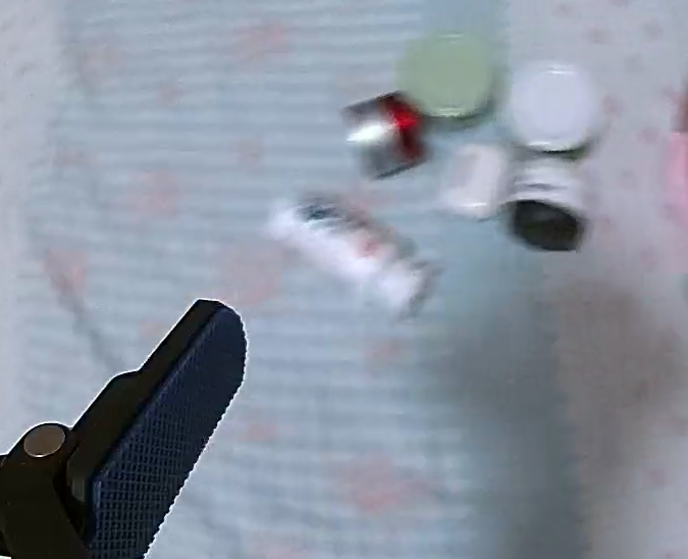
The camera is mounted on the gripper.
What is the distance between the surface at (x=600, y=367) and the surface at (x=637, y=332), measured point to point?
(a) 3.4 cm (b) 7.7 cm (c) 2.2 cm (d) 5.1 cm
a

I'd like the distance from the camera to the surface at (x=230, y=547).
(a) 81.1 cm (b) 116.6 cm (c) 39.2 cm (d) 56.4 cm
c

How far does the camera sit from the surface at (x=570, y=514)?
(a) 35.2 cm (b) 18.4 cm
a

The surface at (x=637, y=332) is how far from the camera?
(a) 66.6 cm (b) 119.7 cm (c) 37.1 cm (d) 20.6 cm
c

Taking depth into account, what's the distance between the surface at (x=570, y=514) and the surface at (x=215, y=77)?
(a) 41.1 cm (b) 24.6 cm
a

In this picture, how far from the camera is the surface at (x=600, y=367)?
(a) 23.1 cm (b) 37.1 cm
b

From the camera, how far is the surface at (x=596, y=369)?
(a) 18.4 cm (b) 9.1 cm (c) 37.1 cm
c

